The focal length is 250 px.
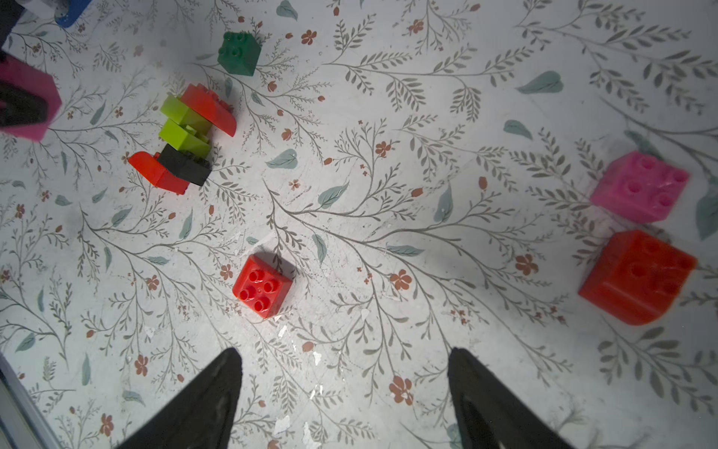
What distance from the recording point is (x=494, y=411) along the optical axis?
67mm

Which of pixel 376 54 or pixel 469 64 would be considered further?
pixel 376 54

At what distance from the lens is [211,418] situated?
7.6 cm

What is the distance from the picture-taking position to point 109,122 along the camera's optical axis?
0.315 m

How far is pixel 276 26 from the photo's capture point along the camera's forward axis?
276 millimetres

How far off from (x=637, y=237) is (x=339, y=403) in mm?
228

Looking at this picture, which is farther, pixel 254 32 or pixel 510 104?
pixel 254 32

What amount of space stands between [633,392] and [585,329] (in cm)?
4.0

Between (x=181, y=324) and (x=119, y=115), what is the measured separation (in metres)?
0.258

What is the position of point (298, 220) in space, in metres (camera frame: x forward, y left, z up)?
(0.233, 0.045, 0.000)

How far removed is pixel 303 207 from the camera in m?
0.234

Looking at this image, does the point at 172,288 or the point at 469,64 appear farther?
the point at 172,288

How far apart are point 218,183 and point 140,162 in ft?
0.239

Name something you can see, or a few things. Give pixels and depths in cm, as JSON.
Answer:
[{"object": "red curved brick", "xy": [637, 280], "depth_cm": 15.1}, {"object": "red square brick", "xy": [261, 285], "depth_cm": 21.1}, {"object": "pink brick", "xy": [639, 186], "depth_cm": 15.7}]

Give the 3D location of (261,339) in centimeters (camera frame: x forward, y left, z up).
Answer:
(22.4, 7.7, -9.9)

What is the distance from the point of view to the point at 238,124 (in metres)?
0.268

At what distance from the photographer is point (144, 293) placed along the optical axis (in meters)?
0.261

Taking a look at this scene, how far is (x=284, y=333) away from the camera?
0.720ft
